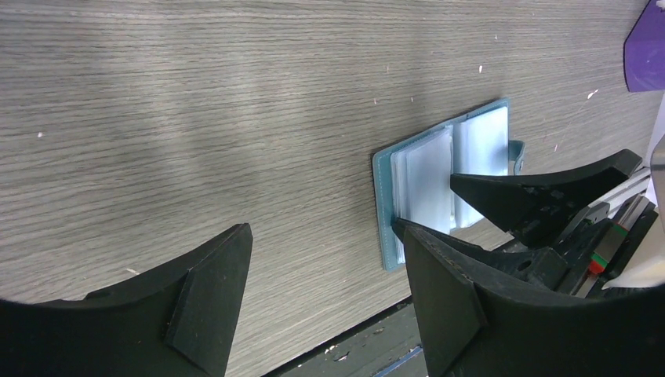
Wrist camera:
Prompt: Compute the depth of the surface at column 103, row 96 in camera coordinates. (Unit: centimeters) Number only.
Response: 14.2

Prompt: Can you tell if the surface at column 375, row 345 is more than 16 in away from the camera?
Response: no

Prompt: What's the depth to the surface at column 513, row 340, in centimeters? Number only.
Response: 6.2

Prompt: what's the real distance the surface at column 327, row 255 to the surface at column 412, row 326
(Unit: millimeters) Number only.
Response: 141

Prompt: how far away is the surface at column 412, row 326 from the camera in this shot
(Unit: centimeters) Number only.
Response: 31.9

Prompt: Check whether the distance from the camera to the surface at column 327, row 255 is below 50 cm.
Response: yes

